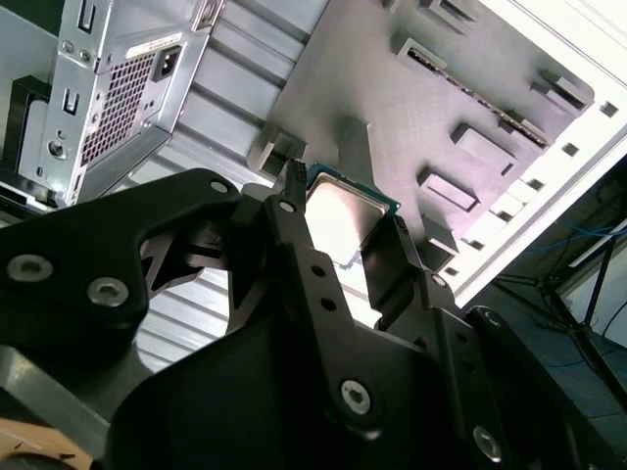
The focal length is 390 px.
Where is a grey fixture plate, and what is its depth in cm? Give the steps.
Position in the image: (349, 73)
Edges: (318, 25), (517, 177)
Size in the image = √((517 - 318)² + (177 - 25)²) = 250 px
Physical size ≈ 21.5 cm
Depth = focal length × physical size / size in the image = 390 × 21.5 / 250 = 33.5 cm
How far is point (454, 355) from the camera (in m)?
0.084
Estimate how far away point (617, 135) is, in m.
0.327
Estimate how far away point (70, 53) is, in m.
0.156
